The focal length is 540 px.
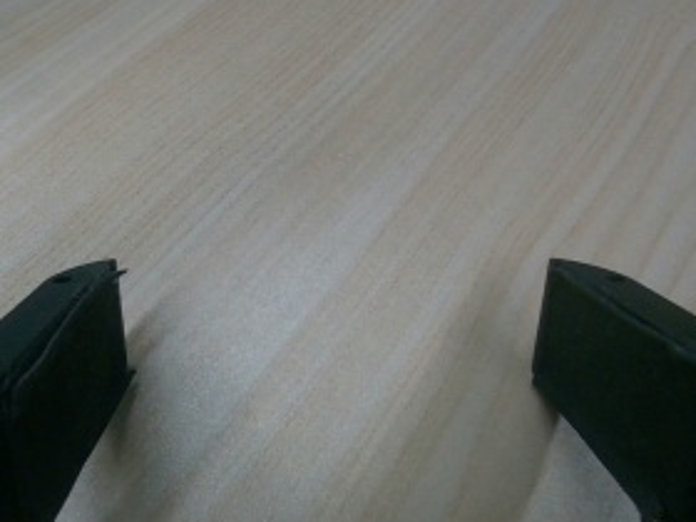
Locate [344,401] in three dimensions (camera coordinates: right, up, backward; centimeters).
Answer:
(-0.1, -2.6, -10.3)

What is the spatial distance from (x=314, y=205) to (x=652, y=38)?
0.370 ft

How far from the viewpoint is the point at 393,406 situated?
0.339 feet

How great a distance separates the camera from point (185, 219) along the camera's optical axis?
11.7 cm

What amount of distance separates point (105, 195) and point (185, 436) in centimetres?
5.8

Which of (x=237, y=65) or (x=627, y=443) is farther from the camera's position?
(x=237, y=65)

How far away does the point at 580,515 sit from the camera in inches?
3.88

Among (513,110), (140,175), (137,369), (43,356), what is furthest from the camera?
(513,110)

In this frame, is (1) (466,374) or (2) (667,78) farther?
(2) (667,78)

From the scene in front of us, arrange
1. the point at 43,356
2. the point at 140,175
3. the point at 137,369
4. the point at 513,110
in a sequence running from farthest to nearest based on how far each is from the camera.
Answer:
1. the point at 513,110
2. the point at 140,175
3. the point at 137,369
4. the point at 43,356

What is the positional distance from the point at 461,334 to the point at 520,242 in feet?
0.089

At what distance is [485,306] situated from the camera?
115mm

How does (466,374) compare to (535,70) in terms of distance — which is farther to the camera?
(535,70)

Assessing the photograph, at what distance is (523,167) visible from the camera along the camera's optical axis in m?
0.134

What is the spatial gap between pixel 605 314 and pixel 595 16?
12.1cm

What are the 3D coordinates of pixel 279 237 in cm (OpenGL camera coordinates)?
(-1.5, 0.5, -11.8)

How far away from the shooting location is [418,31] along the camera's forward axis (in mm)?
154

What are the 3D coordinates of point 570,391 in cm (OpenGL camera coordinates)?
(3.4, -2.0, -8.9)

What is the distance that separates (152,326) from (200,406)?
0.019 meters

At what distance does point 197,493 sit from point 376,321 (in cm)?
4.6

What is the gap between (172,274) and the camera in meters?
0.111

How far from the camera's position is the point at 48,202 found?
0.116 metres

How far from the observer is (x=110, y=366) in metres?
0.081
